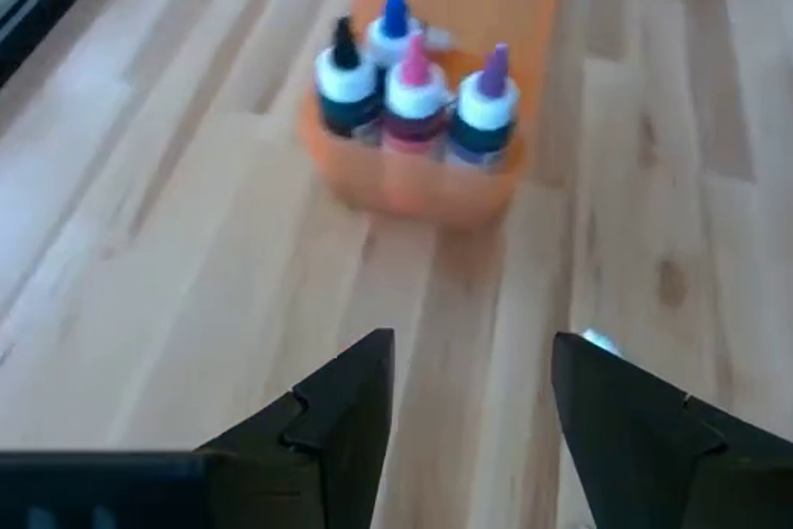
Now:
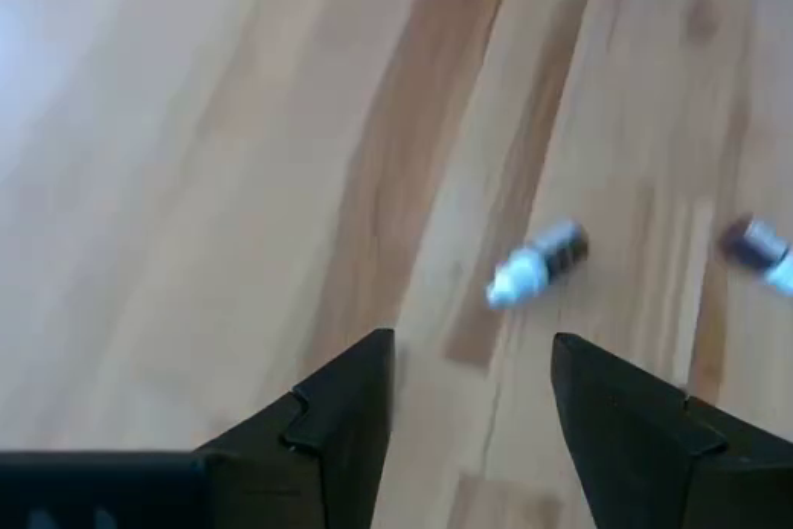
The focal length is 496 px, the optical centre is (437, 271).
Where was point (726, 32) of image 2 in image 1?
[696, 294]
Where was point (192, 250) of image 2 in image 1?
out of view
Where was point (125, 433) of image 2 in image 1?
out of view
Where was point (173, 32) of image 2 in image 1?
[217, 377]
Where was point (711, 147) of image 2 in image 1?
hidden
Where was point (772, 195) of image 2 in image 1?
hidden
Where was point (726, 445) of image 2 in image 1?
on the gripper
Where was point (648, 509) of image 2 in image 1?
on the gripper
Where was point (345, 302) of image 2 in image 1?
out of view
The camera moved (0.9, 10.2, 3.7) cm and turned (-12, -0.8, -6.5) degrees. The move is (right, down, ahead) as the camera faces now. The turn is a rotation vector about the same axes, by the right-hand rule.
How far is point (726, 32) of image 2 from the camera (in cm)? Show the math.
In image 1: (696, 294)
Lens distortion: small
Corrected for the turn = (696, 294) rotated by (12, 0.8, 6.5) degrees = (708, 220)
Parallax in y = 220 − 32 = 188 px
Pixels from centre = 220 − 271 = -51 px
Depth = (focal length × move down − pixels from centre × move ahead) / parallax = (496 × 10.2 − (-51) × 3.7) / 188 = (5059.2 − (-188.7)) / 188 = 5247.9 / 188 = 27.9 cm
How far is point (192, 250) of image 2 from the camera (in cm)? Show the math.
In image 1: out of view, so can't triangulate
Depth ≈ 21.0 cm
